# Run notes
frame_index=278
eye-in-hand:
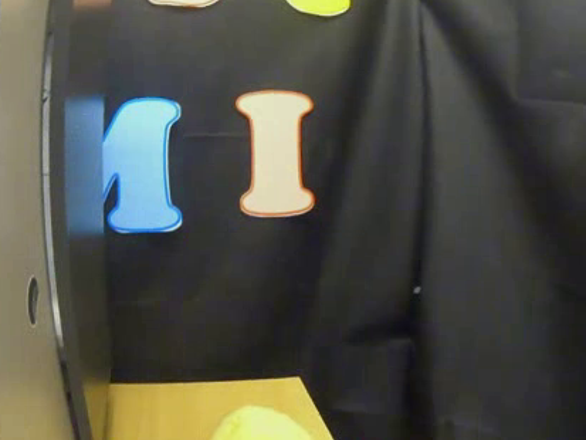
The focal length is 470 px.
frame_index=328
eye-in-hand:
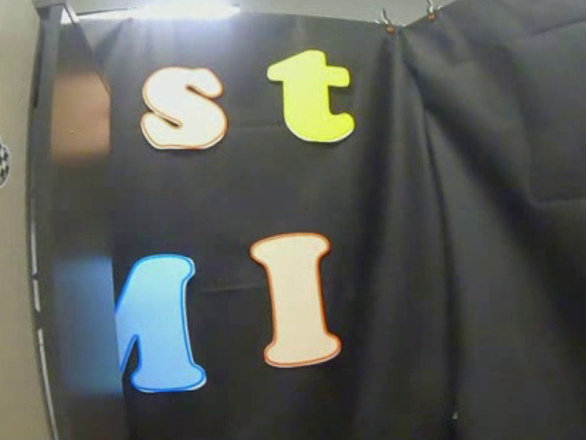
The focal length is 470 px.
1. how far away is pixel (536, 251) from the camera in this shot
29.2 in
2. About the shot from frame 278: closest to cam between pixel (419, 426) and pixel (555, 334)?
pixel (555, 334)
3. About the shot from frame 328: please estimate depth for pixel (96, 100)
22.3 in
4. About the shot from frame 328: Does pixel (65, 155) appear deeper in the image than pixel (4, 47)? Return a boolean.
true
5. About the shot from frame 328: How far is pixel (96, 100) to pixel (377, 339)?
29.0 in
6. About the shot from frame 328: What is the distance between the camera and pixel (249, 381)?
33.6 in
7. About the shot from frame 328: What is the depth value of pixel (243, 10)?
47.6 in
